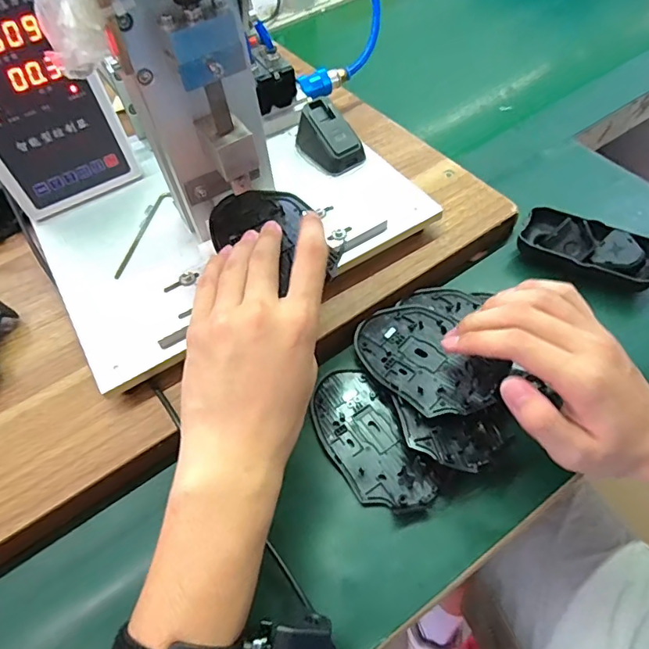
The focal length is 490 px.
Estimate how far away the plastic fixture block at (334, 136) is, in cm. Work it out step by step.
Edges: (305, 103), (356, 166)
Actual size ~ 7.4 cm
Size in the image = sqrt((356 - 305)**2 + (166 - 103)**2) = 81 px
Distance = focal length * actual size / size in the image = 490 * 7.4 / 81 = 44.8 cm
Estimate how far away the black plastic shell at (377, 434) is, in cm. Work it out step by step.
Edges: (326, 375), (416, 511)
Actual size ~ 11.8 cm
Size in the image = sqrt((416 - 326)**2 + (511 - 375)**2) = 163 px
Distance = focal length * actual size / size in the image = 490 * 11.8 / 163 = 35.5 cm
